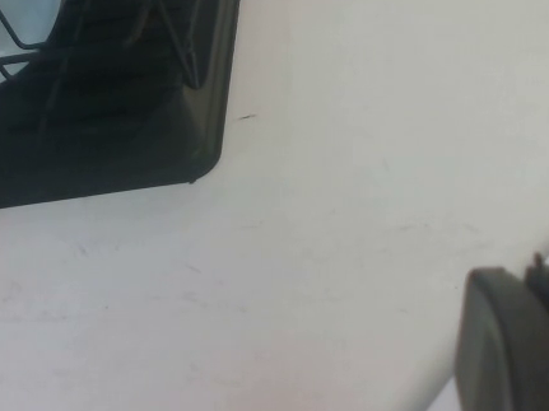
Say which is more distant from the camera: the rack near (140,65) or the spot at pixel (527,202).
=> the rack near (140,65)
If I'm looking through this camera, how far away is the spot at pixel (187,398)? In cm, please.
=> 27.2 centimetres
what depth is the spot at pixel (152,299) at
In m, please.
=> 0.310 metres
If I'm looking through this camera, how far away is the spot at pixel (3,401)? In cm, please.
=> 29.1 centimetres
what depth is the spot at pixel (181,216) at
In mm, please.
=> 339 millimetres
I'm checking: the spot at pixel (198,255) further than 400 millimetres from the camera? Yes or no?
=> no
